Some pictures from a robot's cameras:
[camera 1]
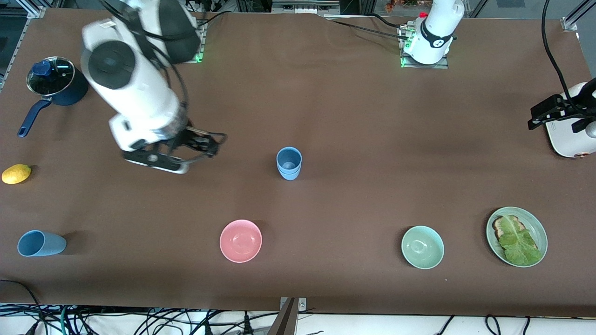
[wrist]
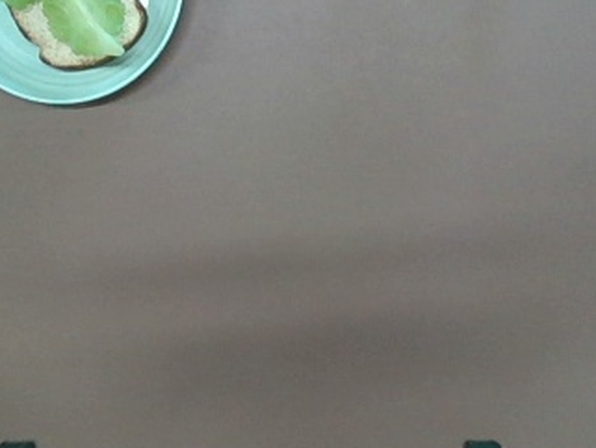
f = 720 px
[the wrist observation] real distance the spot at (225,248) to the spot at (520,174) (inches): 10
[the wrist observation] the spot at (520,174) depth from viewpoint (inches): 23
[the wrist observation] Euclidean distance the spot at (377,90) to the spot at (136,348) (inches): 12
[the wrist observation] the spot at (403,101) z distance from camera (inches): 23
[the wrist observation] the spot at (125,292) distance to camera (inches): 24
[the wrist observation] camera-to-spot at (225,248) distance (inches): 24
